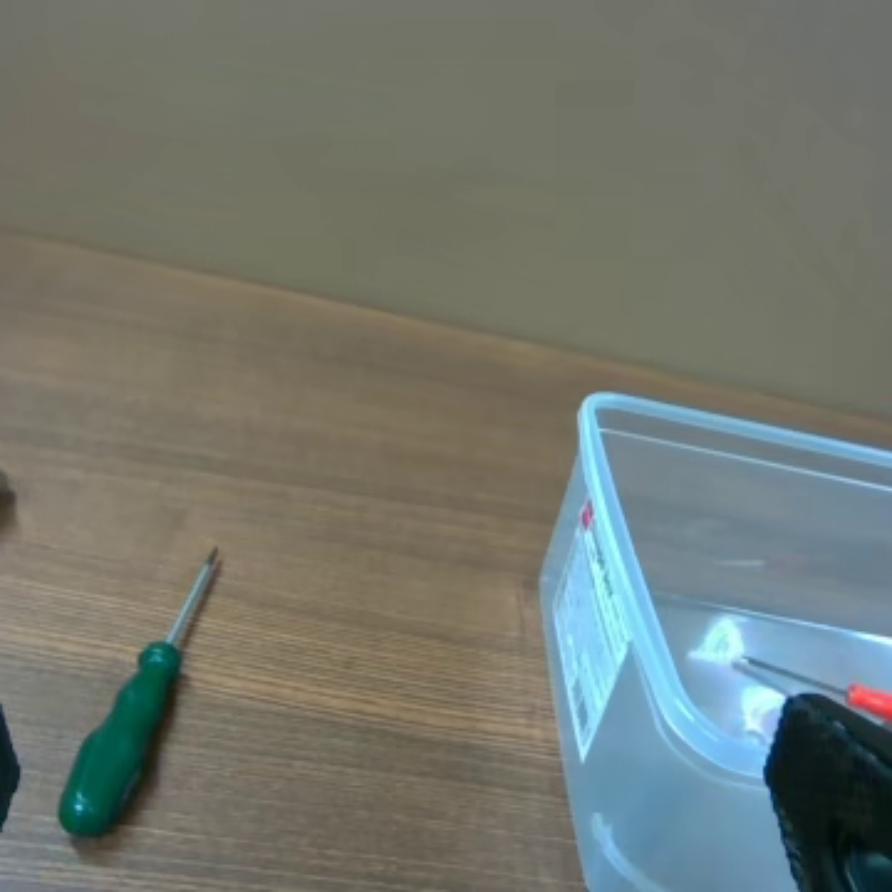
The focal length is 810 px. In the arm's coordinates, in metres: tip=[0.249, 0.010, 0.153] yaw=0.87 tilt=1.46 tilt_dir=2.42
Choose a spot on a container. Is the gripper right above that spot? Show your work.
Container: at (878, 568)
Spot straight below the gripper: below the picture
Gap right in the picture ≈ 0.258 m
Gap up in the picture ≈ 0.226 m
Picture right, in the arm's axes = (cos(yaw), sin(yaw)) = (cos(0.87), sin(0.87)) = (0.645, 0.764)
Picture up, in the arm's axes = (-sin(yaw), cos(yaw)) = (-0.764, 0.645)
Move = gap right * picture right + gap up * picture up = 0.258 * (0.645, 0.764) + 0.226 * (-0.764, 0.645) = (-0.006, 0.343) m
Target = tip + move = (0.249, 0.010) + (-0.006, 0.343) = (0.243, 0.353) m
Length of the move = sqrt((-0.006)^2 + 0.343^2) = 0.343 m
Lined up (within 0.02 m)? 0.343 >= 0.02, so no
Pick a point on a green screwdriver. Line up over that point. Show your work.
Green screwdriver: at (107, 769)
Spot straight below the gripper: below the picture
Gap right in the picture ≈ -0.057 m
Gap up in the picture ≈ 0.091 m
Picture right, in the arm's axes = (cos(yaw), sin(yaw)) = (cos(0.87), sin(0.87)) = (0.645, 0.764)
Picture up, in the arm's axes = (-sin(yaw), cos(yaw)) = (-0.764, 0.645)
Move = gap right * picture right + gap up * picture up = -0.057 * (0.645, 0.764) + 0.091 * (-0.764, 0.645) = (-0.106, 0.015) m
Target = tip + move = (0.249, 0.010) + (-0.106, 0.015) = (0.143, 0.025) m
Length of the move = sqrt((-0.106)^2 + 0.015^2) = 0.107 m
Lined up to begin with (within 0.02 m)? 0.107 >= 0.02, so no
